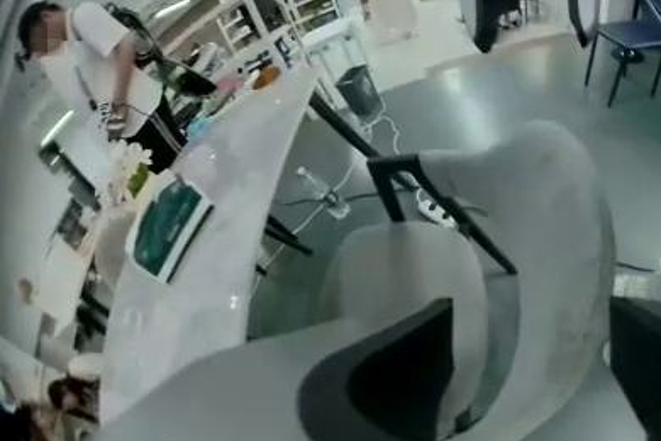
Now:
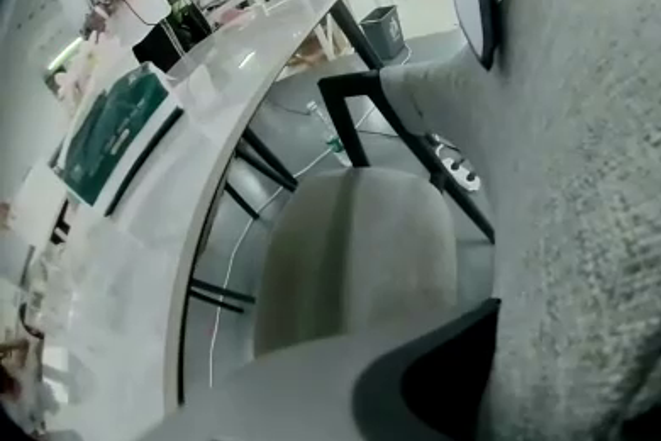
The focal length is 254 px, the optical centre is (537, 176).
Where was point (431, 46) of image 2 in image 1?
[403, 96]
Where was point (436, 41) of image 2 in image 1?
[407, 91]
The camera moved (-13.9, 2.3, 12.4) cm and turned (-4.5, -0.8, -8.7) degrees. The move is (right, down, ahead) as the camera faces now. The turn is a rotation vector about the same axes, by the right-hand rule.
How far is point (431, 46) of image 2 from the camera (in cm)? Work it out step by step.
In image 1: (403, 96)
Lens distortion: too large to triangulate
Depth ≈ 160.4 cm
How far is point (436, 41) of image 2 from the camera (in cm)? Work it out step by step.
In image 1: (407, 91)
Lens distortion: too large to triangulate
Depth ≈ 165.7 cm
